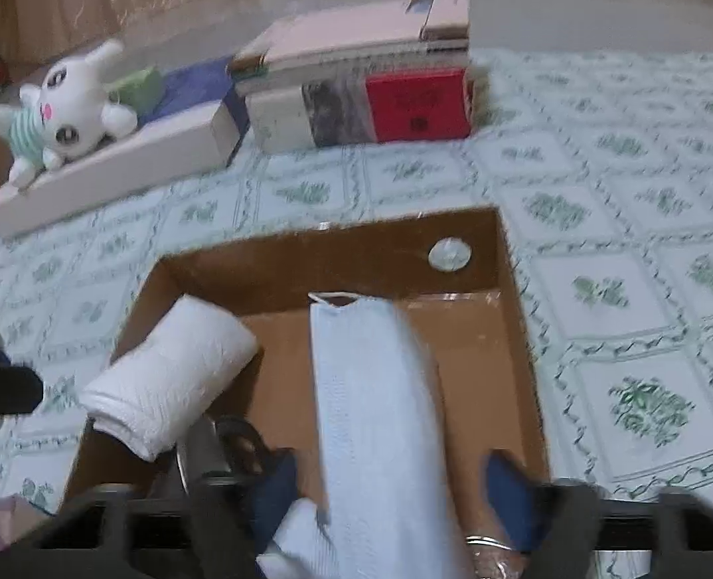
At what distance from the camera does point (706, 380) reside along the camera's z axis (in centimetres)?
23.5

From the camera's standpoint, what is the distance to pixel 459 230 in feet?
0.911

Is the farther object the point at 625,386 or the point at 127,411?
the point at 625,386

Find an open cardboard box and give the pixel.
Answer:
[518, 346]

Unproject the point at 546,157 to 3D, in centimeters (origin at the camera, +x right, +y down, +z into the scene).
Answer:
(16.5, -12.1, 40.8)

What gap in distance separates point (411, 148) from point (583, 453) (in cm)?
32.2

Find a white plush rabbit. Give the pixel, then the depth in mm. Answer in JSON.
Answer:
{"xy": [60, 101], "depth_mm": 458}

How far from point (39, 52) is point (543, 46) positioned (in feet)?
7.283

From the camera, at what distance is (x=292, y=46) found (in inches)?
17.89

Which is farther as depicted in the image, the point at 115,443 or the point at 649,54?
the point at 649,54

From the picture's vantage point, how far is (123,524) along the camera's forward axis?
0.226 ft

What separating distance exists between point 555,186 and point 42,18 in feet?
7.681

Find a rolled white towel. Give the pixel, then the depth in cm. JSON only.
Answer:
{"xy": [173, 376], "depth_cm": 23.8}

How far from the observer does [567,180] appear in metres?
0.380

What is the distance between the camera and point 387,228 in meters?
0.282

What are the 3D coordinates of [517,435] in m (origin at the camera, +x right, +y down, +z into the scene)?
(0.081, 0.073, 0.234)

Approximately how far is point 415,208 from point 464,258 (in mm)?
99

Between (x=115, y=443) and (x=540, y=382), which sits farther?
(x=540, y=382)

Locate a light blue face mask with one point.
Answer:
(380, 432)

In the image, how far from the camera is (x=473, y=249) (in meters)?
0.286

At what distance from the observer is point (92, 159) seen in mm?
488
